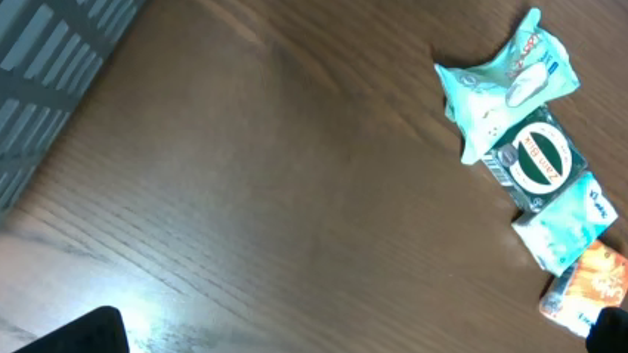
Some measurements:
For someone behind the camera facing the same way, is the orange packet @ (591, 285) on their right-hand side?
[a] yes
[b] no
a
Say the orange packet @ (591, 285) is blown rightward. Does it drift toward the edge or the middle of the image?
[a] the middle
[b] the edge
b
